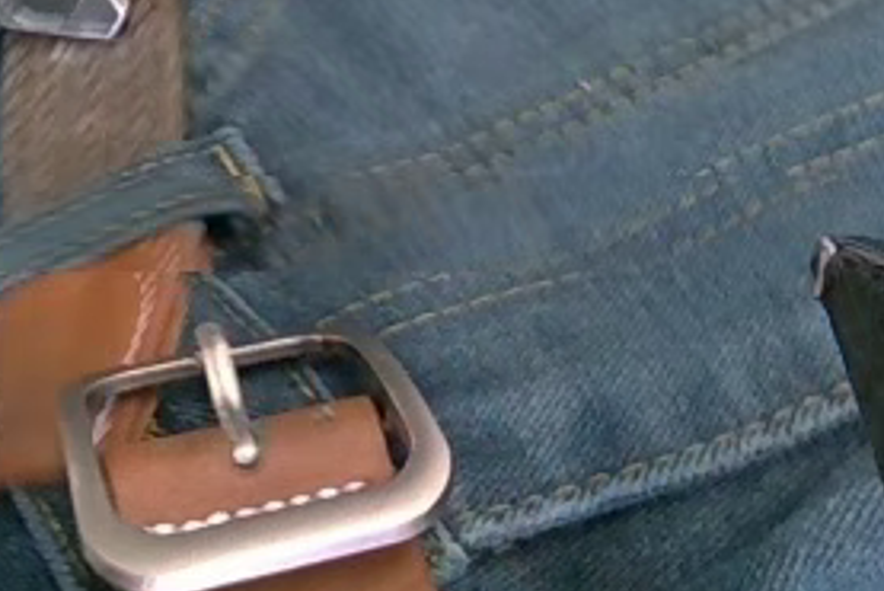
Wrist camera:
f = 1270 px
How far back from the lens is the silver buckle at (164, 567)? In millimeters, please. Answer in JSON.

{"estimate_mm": 127}

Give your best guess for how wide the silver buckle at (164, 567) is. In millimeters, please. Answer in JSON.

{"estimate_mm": 40}

